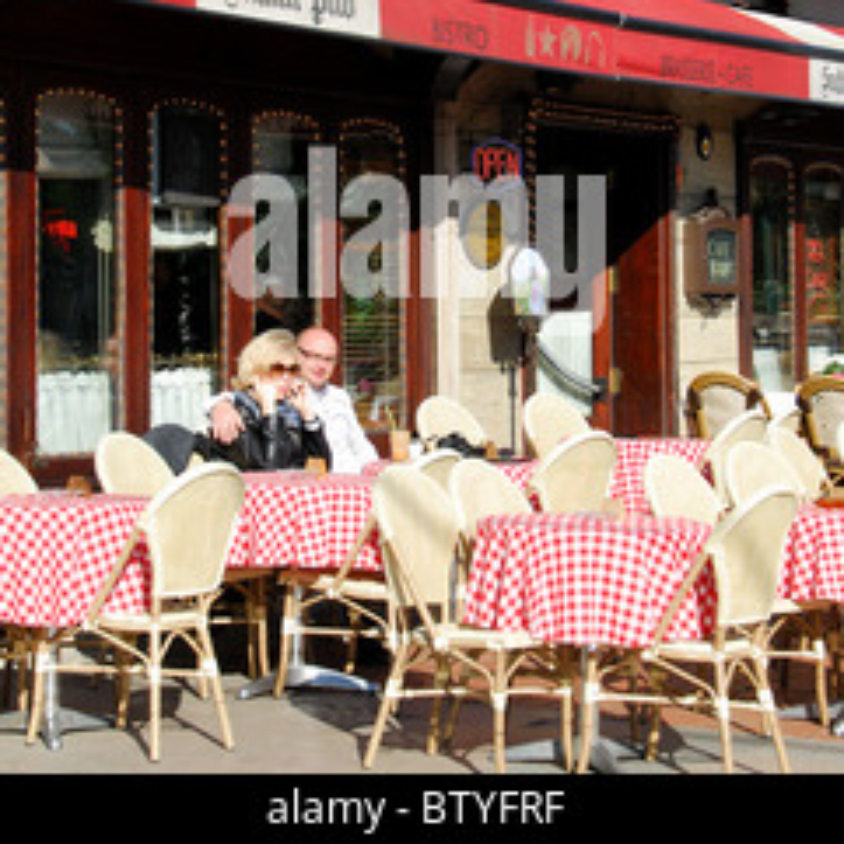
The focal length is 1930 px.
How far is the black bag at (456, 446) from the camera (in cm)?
920.3
